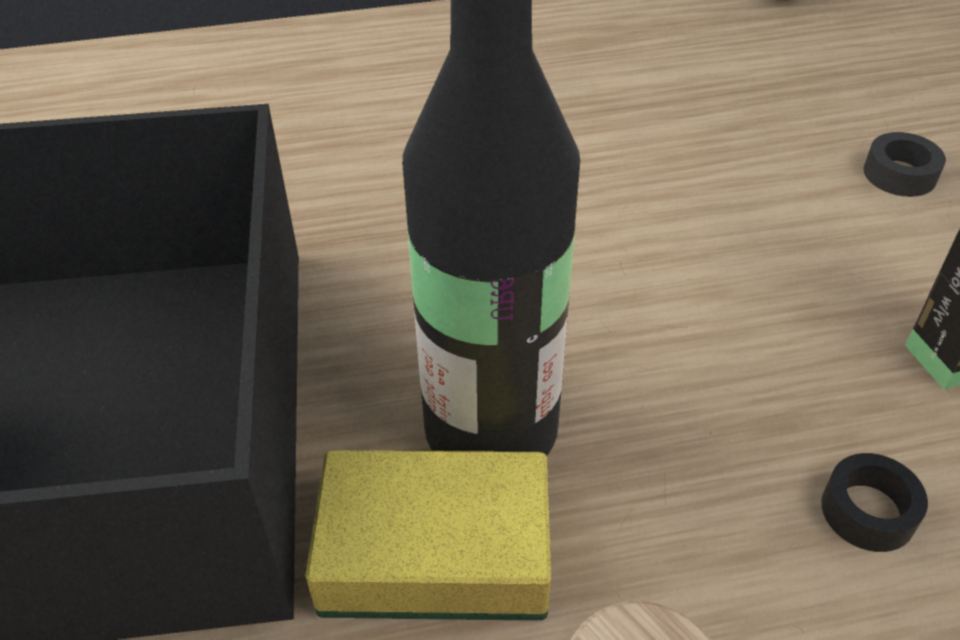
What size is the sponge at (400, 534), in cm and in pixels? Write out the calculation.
True size ≈ 11.1 cm
Opposite edges: (312, 533), (549, 536)
Size in pixels = √((549 − 312)² + (536 − 533)²) = 237 px
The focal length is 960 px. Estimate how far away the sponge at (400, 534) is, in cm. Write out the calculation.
Depth = focal length × true size / size in pixels = 960 × 11.1 / 237 = 45.0 cm
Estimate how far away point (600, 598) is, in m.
0.47
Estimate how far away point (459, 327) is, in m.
0.44
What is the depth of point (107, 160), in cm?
56.4
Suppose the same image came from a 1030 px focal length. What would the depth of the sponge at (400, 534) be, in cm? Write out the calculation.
Depth = focal length × true size / size in pixels = 1030 × 11.1 / 237 = 48.2 cm
